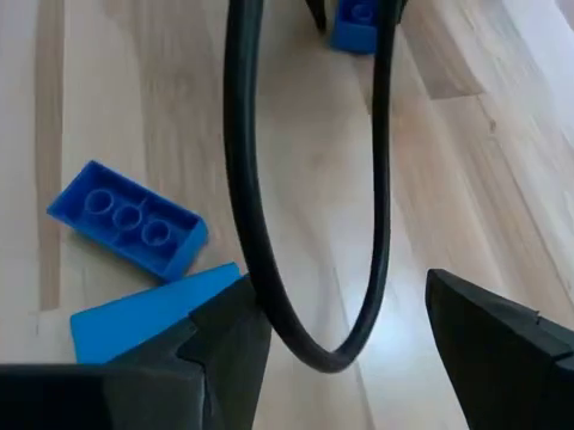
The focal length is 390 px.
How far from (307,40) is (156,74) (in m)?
0.100

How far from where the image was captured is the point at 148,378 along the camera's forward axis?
0.045 m

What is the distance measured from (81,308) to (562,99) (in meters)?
0.312

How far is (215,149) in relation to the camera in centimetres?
22.5

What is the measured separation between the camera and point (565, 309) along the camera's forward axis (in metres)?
0.193

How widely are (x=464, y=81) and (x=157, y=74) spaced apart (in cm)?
19.7

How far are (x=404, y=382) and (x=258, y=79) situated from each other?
0.192 meters

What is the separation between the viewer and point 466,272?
0.200 meters

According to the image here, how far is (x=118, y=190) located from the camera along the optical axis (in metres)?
0.193

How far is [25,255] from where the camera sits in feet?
0.659

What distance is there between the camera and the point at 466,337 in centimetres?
8.0

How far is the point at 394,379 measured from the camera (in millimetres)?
180

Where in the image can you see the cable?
(252, 229)

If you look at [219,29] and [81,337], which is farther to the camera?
[219,29]

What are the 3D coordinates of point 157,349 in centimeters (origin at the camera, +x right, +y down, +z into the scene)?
(-2.1, 2.2, 6.4)

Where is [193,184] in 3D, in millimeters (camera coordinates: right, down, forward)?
(-51, -17, 217)

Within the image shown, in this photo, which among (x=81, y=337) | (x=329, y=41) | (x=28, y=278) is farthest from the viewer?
(x=329, y=41)

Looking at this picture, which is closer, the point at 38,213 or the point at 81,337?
the point at 81,337
